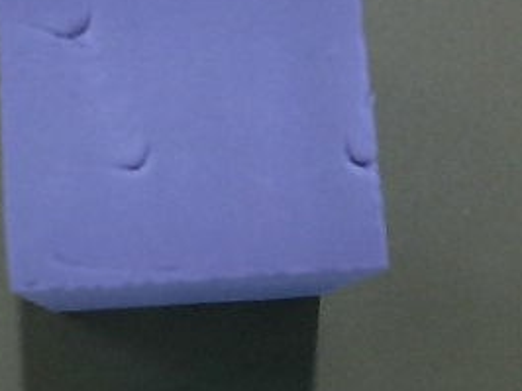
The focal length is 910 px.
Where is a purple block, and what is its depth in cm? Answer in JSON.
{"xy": [191, 132], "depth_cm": 14.8}
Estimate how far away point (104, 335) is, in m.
0.205
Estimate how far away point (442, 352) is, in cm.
20.3
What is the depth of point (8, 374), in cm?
20.5
